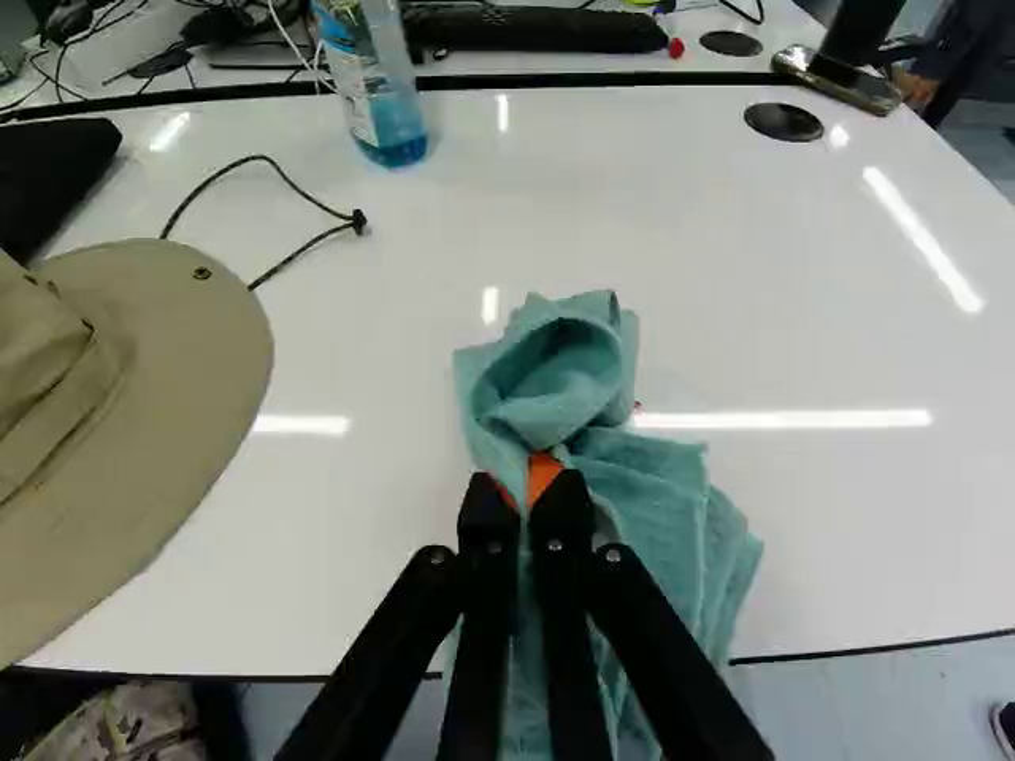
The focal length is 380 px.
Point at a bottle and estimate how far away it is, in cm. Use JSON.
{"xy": [360, 30], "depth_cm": 30.0}
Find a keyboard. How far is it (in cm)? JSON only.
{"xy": [435, 24], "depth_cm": 49.8}
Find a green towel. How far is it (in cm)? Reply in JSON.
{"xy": [551, 387], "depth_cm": 16.3}
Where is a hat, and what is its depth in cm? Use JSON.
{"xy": [135, 344], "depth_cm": 24.5}
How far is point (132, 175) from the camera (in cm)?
38.2
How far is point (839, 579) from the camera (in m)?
0.193
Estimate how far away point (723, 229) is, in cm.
33.7
